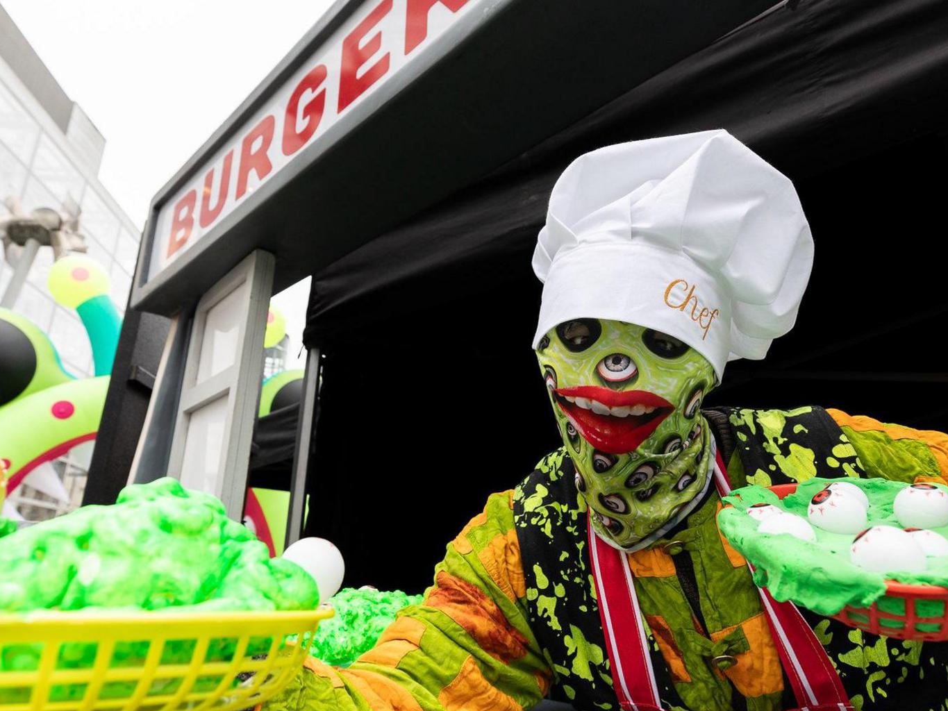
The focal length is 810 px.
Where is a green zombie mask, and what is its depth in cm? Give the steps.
Location: (630, 422)
Edge pixels: (598, 321), (659, 534)
Apparent size = √((659 - 598)² + (534 - 321)²) = 222 px
Physical size ≈ 23.0 cm
Distance from the camera = focal length · physical size / apparent size = 810 · 23.0 / 222 = 83.9 cm
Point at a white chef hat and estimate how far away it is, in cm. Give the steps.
Location: (676, 243)
Edge pixels: (546, 227), (812, 262)
Apparent size = √((812 - 546)² + (262 - 227)²) = 268 px
Physical size ≈ 28.5 cm
Distance from the camera = focal length · physical size / apparent size = 810 · 28.5 / 268 = 86.1 cm
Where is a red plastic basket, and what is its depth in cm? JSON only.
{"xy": [917, 610], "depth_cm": 52.9}
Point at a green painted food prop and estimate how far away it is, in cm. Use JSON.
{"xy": [859, 586], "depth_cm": 52.5}
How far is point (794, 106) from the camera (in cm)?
100.1
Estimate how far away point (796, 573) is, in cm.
55.5
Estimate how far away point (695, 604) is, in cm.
85.3
